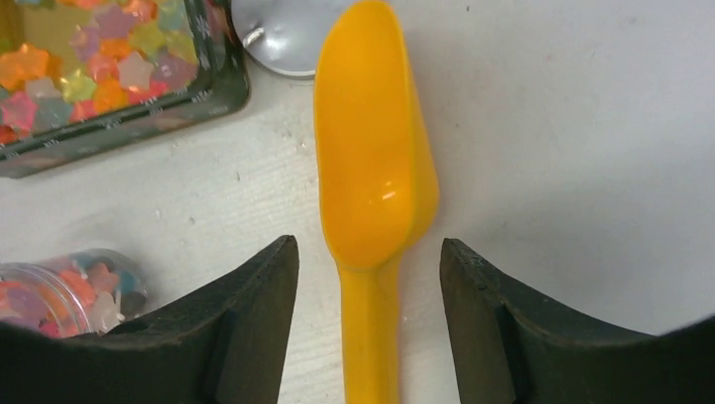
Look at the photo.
From the look of it, the spot at pixel 473,33 is 229 millimeters from the camera.
The camera sees the spot at pixel 431,178 at a depth of 198 millimeters.
From the viewpoint of this photo, the spot at pixel 125,386 is 51 millimeters away.
Looking through the camera, the spot at pixel 174,273 is about 260 millimeters away.
The estimated depth of the spot at pixel 247,166 from the camera is 251 millimeters.
The camera is separated from the spot at pixel 306,333 by 247 millimeters.
Along the camera's viewing axis, the spot at pixel 56,28 is 259 millimeters out.
